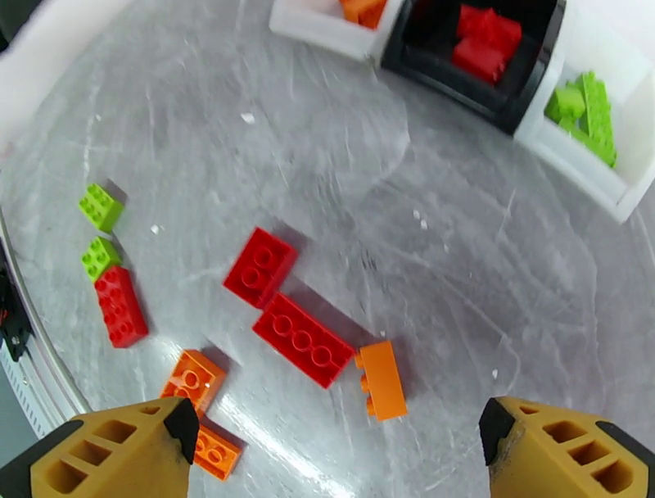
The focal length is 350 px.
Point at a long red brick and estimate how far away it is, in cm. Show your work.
Location: (303, 338)
Edges: (265, 311), (342, 370)
Size in pixels = √((342 - 265)² + (370 - 311)²) = 97 px
Actual size ≈ 6.4 cm
Depth = focal length × actual size / size in pixels = 350 × 6.4 / 97 = 23.1 cm
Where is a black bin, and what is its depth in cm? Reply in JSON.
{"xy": [458, 82], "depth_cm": 22.5}
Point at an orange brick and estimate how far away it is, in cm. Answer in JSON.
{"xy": [382, 379], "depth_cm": 19.5}
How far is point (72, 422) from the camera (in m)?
0.06
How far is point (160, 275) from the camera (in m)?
0.26
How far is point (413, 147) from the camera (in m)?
0.26
